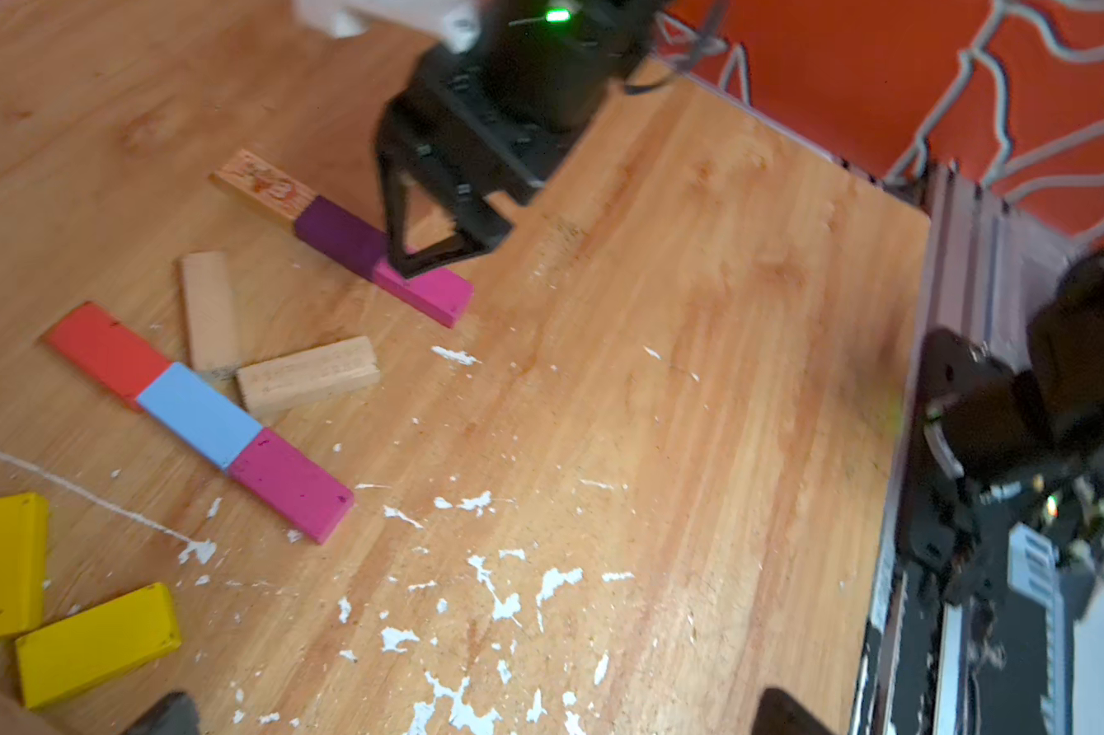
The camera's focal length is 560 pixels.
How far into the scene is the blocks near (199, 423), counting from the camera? approximately 29.1 centimeters
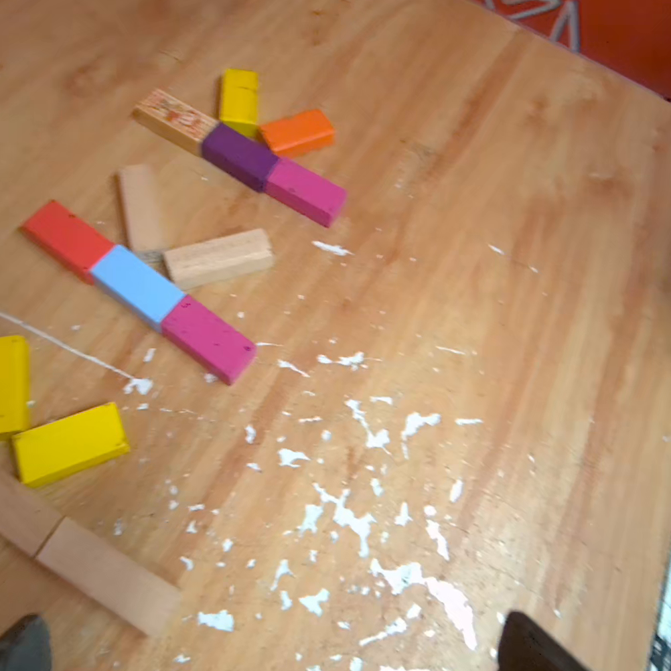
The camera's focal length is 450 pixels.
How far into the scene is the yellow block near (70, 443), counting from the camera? approximately 26.2 centimeters
